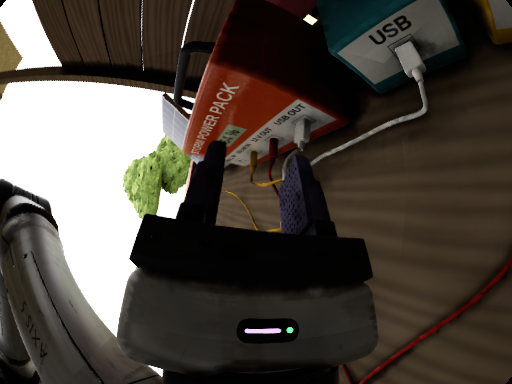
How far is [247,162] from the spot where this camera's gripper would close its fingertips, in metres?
0.259

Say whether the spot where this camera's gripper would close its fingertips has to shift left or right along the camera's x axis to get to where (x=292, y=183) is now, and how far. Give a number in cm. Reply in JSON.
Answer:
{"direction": "right", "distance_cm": 2.3}

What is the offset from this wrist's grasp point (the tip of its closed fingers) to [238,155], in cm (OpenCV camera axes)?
(-3.2, -5.2, 21.6)

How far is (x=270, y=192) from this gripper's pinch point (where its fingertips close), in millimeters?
210

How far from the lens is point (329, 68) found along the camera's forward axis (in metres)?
0.183

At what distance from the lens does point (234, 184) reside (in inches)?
20.99

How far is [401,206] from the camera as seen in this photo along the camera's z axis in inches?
4.99

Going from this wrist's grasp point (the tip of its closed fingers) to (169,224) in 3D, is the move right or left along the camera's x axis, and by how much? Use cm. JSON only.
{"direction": "left", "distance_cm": 3.1}

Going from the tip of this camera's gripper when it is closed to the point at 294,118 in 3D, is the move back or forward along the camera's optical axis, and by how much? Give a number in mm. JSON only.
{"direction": "forward", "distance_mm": 66}

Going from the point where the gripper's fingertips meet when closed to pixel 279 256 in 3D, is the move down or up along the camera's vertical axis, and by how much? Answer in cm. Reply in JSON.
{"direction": "down", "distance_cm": 3.9}

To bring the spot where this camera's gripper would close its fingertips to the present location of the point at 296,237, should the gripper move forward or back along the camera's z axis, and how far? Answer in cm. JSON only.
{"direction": "back", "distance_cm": 6.0}

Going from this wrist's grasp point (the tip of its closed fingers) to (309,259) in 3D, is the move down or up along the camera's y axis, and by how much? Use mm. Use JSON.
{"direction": "down", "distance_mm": 41}

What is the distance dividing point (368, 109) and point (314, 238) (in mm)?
174

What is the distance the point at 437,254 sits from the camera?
8.9 cm

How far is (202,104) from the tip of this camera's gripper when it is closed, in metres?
0.110

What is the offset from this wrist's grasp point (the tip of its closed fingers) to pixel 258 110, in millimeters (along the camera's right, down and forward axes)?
(3, -71, 59)

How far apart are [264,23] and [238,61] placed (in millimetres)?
81

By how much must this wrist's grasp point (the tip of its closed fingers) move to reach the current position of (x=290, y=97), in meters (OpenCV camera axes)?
(0.032, -0.072, 0.029)

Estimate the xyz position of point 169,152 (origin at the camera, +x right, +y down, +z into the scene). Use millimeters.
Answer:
(-4192, -1914, 8433)
